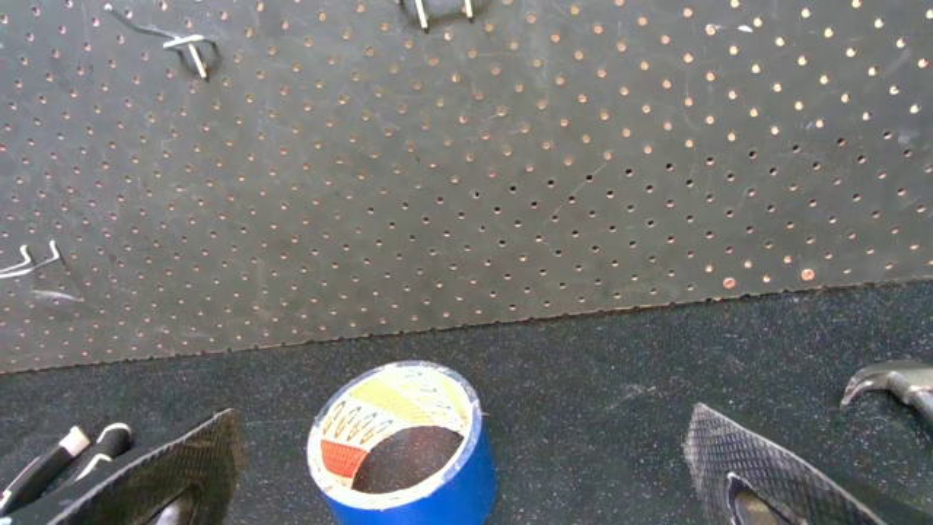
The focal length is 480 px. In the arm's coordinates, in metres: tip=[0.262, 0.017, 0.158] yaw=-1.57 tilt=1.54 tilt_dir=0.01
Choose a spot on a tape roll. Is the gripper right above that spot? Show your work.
Tape roll: pixel (397, 439)
Where the gripper would land: below the image
Offset right in the image ≈ -0.073 m
Offset up in the image ≈ 0.127 m
Image right, in the arm's axes = (cos(yaw), sin(yaw)) = (cos(-1.57), sin(-1.57)) = (0.001, -1.000)
Image up, in the arm's axes = (-sin(yaw), cos(yaw)) = (1.000, 0.001)
Move = offset right * image right + offset up * image up = -0.073 * (0.001, -1.000) + 0.127 * (1.000, 0.001) = (0.127, 0.073) m
Target = tip + move = (0.262, 0.017) + (0.127, 0.073) = (0.389, 0.090) m
Distance to move = sqrt(0.127^2 + 0.073^2) = 0.146 m
Lined up (within 0.02 m)? 0.146 >= 0.02, so no
